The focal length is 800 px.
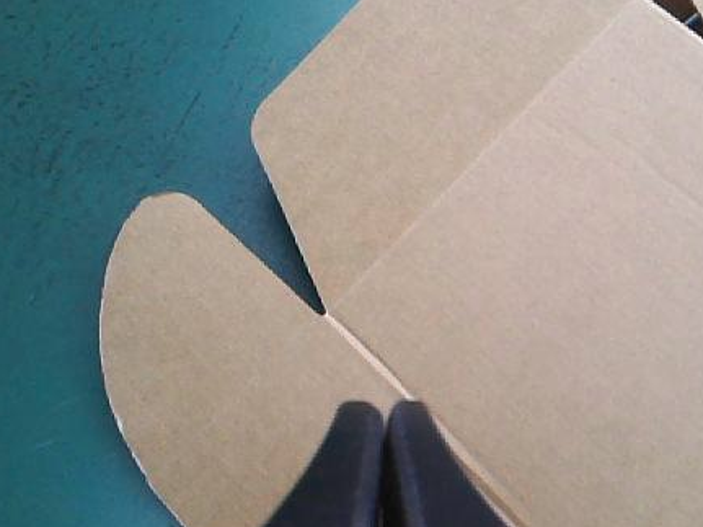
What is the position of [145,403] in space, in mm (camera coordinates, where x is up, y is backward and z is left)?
(-61, -357, 90)

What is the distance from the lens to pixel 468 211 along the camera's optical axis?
333mm

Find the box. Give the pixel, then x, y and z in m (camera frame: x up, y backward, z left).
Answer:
(588, 270), at (-0.003, -0.315, -0.093)

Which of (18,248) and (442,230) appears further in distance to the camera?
(18,248)

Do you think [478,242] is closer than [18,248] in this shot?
Yes

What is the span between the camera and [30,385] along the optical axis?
364 millimetres

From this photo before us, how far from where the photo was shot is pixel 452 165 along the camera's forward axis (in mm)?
340

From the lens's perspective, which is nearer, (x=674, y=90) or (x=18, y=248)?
(x=674, y=90)

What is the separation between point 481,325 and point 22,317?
0.210 m

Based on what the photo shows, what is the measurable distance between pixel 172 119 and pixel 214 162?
0.034 metres

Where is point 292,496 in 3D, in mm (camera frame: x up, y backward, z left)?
(-26, -91, 7)

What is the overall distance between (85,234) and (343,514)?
33.4 cm

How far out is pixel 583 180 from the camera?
321 millimetres

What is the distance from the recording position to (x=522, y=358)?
0.317m

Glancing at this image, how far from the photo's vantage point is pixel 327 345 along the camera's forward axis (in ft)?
1.129

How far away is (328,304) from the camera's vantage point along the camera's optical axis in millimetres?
347

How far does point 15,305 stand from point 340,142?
0.550ft

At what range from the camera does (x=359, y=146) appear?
358mm
